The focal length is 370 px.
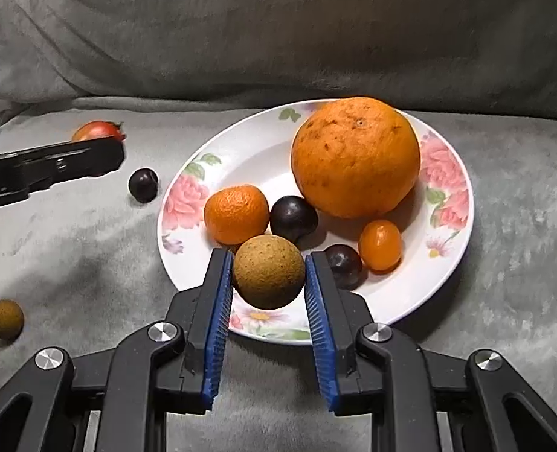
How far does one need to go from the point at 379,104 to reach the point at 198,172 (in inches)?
4.87

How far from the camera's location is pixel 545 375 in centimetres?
13.1

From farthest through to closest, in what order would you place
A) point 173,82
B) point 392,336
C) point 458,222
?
point 173,82 → point 458,222 → point 392,336

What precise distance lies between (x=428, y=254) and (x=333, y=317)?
105mm

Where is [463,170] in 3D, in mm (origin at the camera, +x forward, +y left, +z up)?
(190, -104, 28)

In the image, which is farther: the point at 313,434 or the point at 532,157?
the point at 532,157

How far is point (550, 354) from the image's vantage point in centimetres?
13.7

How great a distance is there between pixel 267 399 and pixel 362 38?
0.243m

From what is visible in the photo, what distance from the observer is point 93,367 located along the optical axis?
7.2 centimetres

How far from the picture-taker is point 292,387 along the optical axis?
164 millimetres

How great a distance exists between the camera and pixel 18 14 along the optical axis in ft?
1.065

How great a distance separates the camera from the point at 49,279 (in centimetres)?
23.6

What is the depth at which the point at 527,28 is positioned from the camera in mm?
195

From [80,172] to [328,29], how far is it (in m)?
0.198

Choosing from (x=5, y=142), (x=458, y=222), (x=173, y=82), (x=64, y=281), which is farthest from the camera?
(x=5, y=142)

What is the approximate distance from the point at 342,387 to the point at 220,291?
4.4cm

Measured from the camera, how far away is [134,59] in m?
0.319

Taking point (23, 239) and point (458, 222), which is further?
point (23, 239)

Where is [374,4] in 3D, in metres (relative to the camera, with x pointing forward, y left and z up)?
(0.220, -0.070, 0.152)

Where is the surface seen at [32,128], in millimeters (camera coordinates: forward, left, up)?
(400, 323, 116)

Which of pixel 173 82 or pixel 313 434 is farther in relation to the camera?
pixel 173 82

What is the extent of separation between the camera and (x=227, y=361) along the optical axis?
179 mm

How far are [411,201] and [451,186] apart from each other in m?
0.026
